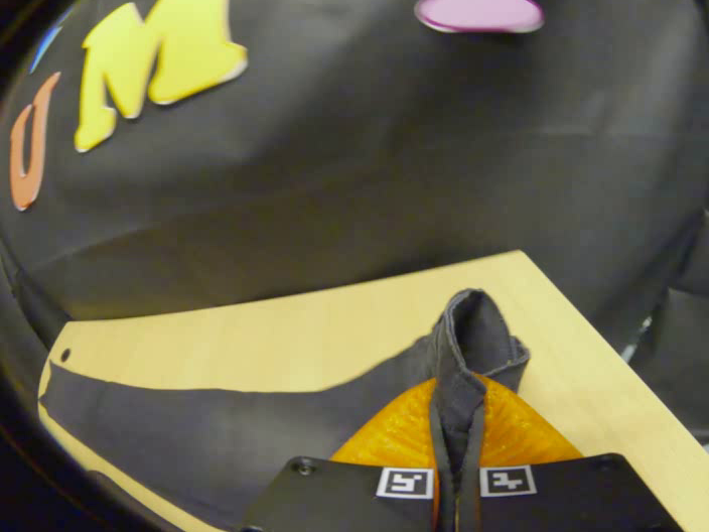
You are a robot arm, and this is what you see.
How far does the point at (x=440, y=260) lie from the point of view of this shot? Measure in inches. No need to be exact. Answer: approximately 19 in
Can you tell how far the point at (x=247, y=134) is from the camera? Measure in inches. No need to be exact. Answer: approximately 14 in
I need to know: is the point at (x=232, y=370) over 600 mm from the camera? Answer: nope
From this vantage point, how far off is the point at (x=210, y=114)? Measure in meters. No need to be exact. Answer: approximately 0.35 m
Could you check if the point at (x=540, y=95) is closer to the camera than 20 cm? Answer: nope
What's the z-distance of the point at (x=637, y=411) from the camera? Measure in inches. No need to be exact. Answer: approximately 6 in
